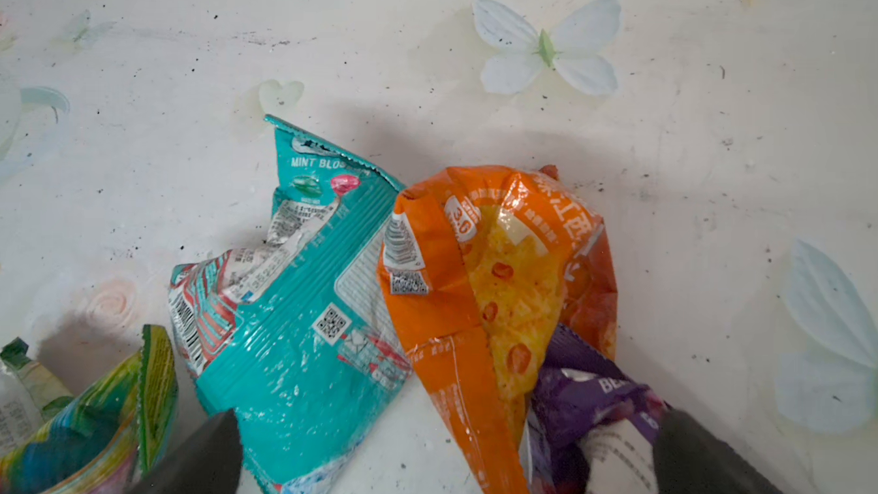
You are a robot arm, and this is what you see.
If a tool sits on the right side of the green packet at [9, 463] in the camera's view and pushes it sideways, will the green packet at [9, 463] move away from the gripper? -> Yes
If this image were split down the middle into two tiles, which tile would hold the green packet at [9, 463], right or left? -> Left
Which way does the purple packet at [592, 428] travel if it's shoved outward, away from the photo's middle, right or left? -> Right
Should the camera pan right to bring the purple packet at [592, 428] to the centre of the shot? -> Yes
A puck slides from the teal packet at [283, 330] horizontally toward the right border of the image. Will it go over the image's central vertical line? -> Yes
